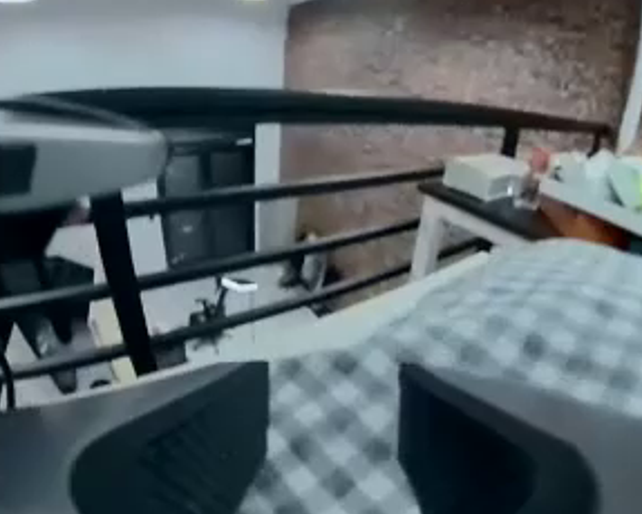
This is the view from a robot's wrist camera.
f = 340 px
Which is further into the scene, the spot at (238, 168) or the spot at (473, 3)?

spot at (238, 168)

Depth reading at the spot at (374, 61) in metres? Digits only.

3.95

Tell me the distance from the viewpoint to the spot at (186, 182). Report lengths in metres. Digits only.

6.23

